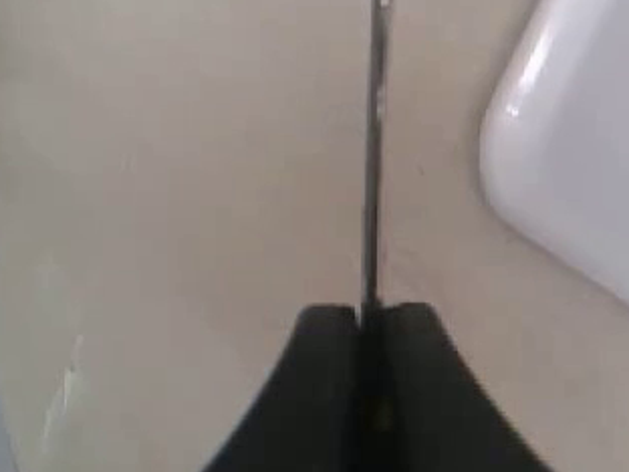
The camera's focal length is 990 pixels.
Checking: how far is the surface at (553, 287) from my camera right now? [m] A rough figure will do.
Approximately 0.28 m.

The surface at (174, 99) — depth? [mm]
Approximately 528 mm.

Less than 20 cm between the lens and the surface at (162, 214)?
No.

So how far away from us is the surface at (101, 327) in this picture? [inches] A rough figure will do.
Approximately 21 in.

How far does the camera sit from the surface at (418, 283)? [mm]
Approximately 331 mm.

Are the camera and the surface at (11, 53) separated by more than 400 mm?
Yes.

